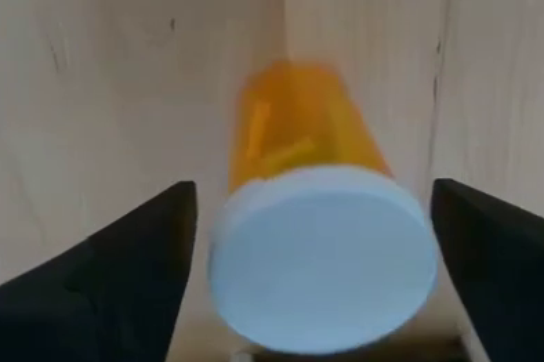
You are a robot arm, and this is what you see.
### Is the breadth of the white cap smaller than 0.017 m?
No.

